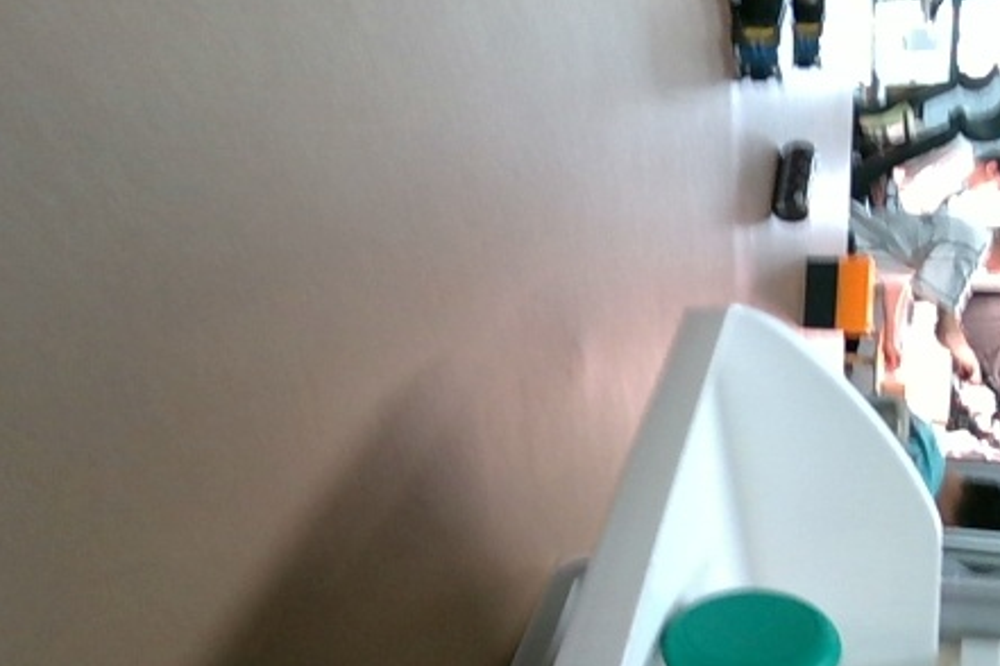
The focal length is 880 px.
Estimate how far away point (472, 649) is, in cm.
27.8
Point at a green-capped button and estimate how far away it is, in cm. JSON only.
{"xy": [747, 646], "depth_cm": 18.9}
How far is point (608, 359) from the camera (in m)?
0.378
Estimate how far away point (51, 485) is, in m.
0.138
